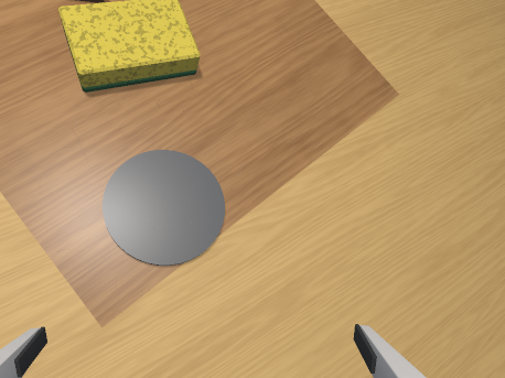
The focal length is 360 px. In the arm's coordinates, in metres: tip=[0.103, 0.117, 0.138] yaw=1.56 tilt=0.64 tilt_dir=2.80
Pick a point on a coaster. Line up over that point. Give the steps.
Coaster: pixel (163, 207)
Going straight down, the gripper lands at: (166, 327)
Offset right in the picture ~ -0.007 m
Offset up in the picture ~ 0.091 m
Picture right, in the arm's axes = (cos(yaw), sin(yaw)) = (cos(1.56), sin(1.56)) = (0.011, 1.000)
Picture up, in the arm's axes = (-sin(yaw), cos(yaw)) = (-1.000, 0.011)
Move = offset right * picture right + offset up * picture up = -0.007 * (0.011, 1.000) + 0.091 * (-1.000, 0.011) = (-0.091, -0.006) m
Goal = tip + move = (0.103, 0.117) + (-0.091, -0.006) = (0.012, 0.111) m
Distance to move = sqrt((-0.091)**2 + (-0.006)**2) = 0.091 m
Lined up before moving (within 0.02 m)? 0.091 >= 0.02, so no
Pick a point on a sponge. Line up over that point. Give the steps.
Sponge: pixel (129, 42)
Going straight down, the gripper lands at: (166, 327)
Offset right in the picture ~ -0.043 m
Offset up in the picture ~ 0.225 m
Picture right, in the arm's axes = (cos(yaw), sin(yaw)) = (cos(1.56), sin(1.56)) = (0.011, 1.000)
Picture up, in the arm's axes = (-sin(yaw), cos(yaw)) = (-1.000, 0.011)
Move = offset right * picture right + offset up * picture up = -0.043 * (0.011, 1.000) + 0.225 * (-1.000, 0.011) = (-0.225, -0.041) m
Goal = tip + move = (0.103, 0.117) + (-0.225, -0.041) = (-0.122, 0.076) m
Distance to move = sqrt((-0.225)**2 + (-0.041)**2) = 0.229 m
Lined up before moving (within 0.02 m)? 0.229 >= 0.02, so no
